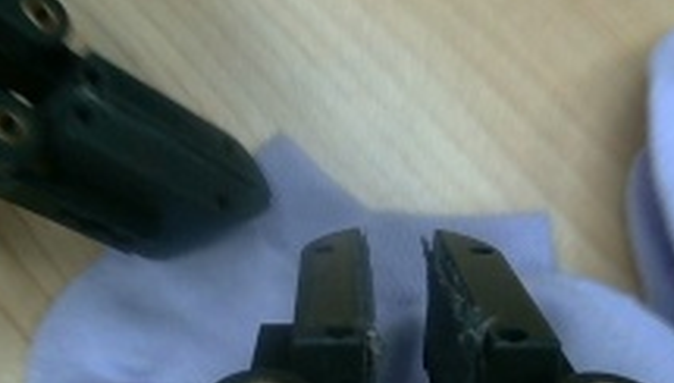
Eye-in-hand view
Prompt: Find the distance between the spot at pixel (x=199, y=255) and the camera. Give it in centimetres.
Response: 12.5 cm

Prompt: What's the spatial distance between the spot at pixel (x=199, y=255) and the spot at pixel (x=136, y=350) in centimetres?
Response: 2.1 cm

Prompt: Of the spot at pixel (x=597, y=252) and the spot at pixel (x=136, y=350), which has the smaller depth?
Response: the spot at pixel (x=136, y=350)

